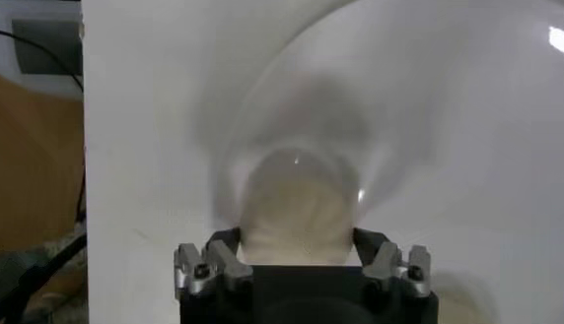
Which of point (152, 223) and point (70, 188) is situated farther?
point (70, 188)

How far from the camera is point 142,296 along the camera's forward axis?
0.878 feet

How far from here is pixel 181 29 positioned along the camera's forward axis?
241 millimetres

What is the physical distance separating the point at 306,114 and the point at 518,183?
0.17m

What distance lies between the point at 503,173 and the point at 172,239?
0.26 m

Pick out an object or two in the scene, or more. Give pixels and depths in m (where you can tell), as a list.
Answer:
- baozi (294, 207)
- plate (457, 125): 0.234 m

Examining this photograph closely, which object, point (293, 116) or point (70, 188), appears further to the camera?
point (70, 188)

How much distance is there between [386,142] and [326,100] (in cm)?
5.4

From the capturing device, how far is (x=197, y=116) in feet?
0.81

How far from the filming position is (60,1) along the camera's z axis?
71.6 centimetres

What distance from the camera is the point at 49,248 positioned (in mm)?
962

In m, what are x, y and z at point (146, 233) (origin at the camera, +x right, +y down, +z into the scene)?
(-0.110, 0.058, 0.261)

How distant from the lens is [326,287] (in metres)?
0.15

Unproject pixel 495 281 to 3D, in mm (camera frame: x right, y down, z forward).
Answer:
(165, 92, 248)

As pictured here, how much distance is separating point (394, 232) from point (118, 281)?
0.23 meters

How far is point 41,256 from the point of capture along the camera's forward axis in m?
0.93

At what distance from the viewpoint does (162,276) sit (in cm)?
26.5

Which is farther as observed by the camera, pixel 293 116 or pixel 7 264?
pixel 7 264
